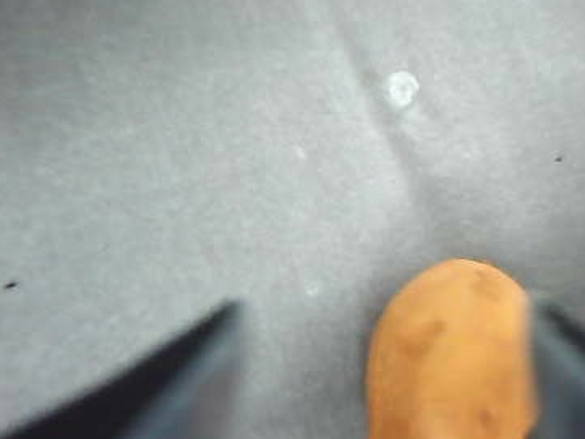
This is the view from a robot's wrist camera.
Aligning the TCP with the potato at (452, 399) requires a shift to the right.
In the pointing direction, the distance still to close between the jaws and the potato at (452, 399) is 9.2 centimeters.
